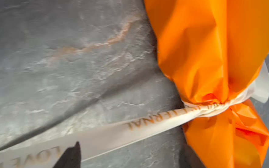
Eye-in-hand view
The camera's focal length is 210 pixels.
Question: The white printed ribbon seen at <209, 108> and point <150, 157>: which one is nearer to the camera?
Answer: The white printed ribbon seen at <209, 108>

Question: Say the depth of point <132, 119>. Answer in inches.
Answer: About 9.2 inches

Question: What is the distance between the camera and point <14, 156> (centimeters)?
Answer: About 16.9 centimeters

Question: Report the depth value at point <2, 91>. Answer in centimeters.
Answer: About 15.0 centimeters

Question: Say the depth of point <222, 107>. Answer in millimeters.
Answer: About 220 millimeters

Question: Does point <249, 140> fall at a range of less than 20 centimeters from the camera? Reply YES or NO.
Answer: NO

